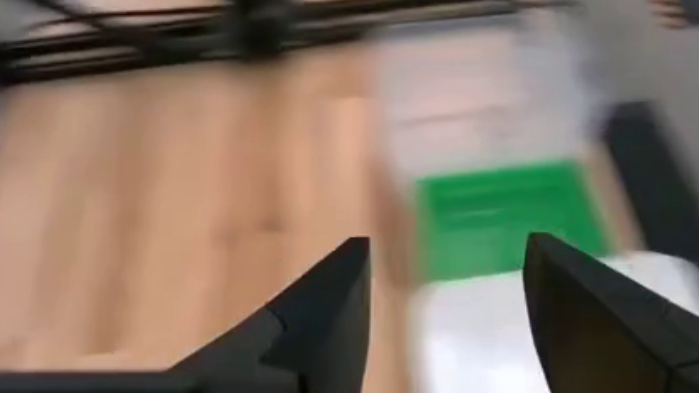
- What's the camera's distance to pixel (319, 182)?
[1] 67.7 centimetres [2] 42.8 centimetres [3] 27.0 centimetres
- 1
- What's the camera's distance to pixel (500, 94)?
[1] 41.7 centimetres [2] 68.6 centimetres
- 2
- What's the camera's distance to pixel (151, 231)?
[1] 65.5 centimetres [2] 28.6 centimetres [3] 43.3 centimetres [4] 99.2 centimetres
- 1
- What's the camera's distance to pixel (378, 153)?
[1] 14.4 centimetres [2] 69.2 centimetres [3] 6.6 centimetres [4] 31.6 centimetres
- 2
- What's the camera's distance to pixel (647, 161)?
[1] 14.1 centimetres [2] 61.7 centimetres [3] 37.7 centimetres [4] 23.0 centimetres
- 2
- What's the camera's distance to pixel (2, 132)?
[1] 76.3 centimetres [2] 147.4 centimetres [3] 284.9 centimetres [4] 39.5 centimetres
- 1
